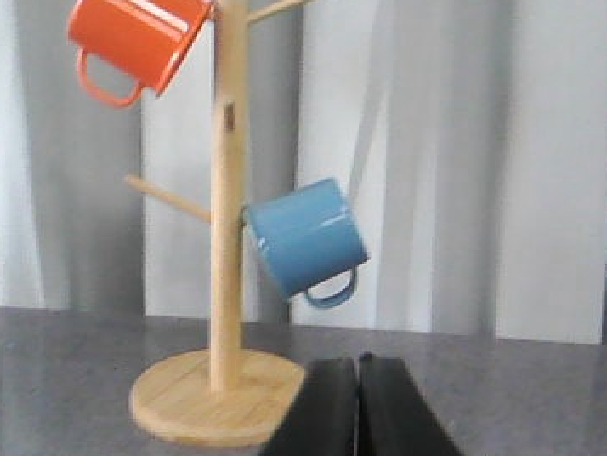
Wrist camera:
[INFO] depth to point (150, 373): 0.63 m
[INFO] spatial distance point (150, 373) to point (226, 312): 0.09 m
[INFO] sensor-to-point (226, 312) distance: 0.60 m
[INFO] farther from lens, point (113, 208) or point (298, 237): point (113, 208)
[INFO] point (186, 48) depth from viewpoint: 0.52 m
[INFO] point (592, 353) to point (94, 12) depth separation: 0.22 m
[INFO] point (186, 48)–point (592, 353) distance: 0.44 m
